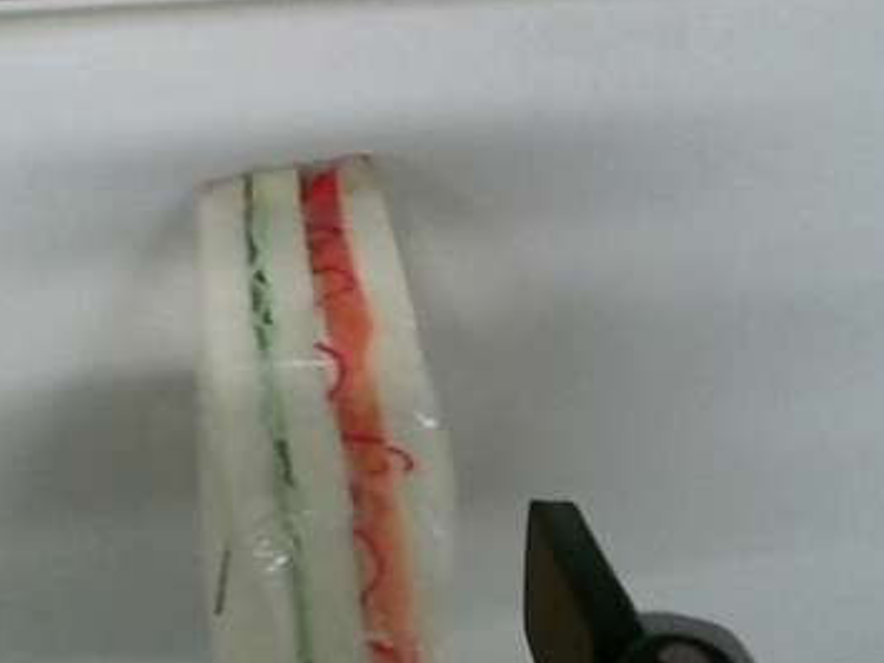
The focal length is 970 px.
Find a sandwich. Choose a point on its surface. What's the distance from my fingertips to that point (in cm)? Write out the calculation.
Where the fingertips would meet: at (247, 514), depth ≈ 16.3 cm
Sandwich: at (326, 466), depth ≈ 20.5 cm
Forward = object depth - fingertip depth = 20.5 - 16.3 = 4.2 cm
Right of the fingertips ≈ 1.4 cm
Down from the fingertips ≈ 0.3 cm
Total distance = √(forward² + right² + down²) = √(4.2² + 1.4² + 0.3²) = 4.4 cm
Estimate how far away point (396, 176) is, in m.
0.272
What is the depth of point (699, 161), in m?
0.282
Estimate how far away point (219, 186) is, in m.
0.265
